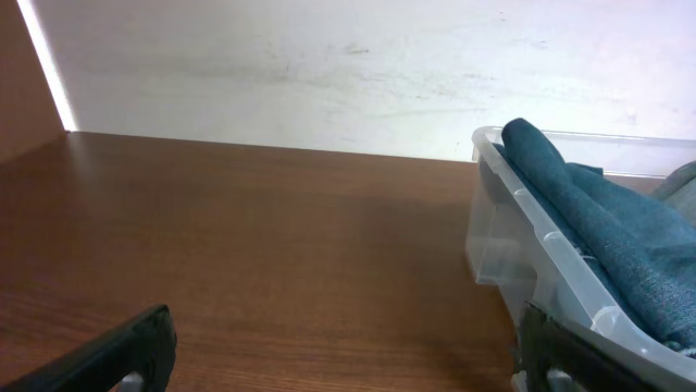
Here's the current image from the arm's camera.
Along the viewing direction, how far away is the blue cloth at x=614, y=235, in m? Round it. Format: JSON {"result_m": 0.19}
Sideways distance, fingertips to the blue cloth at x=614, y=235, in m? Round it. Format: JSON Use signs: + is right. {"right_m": 0.15}
